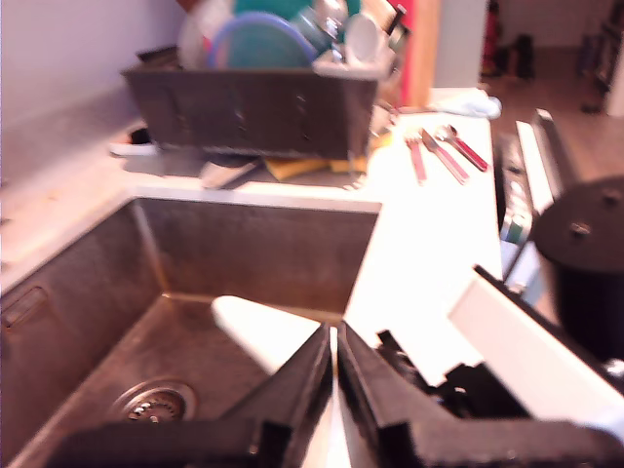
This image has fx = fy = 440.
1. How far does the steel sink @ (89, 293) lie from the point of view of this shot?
roughly 58.8 cm
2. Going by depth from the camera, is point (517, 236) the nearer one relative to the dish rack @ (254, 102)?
no
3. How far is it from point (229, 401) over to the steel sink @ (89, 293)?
roughly 23.7 cm
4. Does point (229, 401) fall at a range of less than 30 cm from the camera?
no
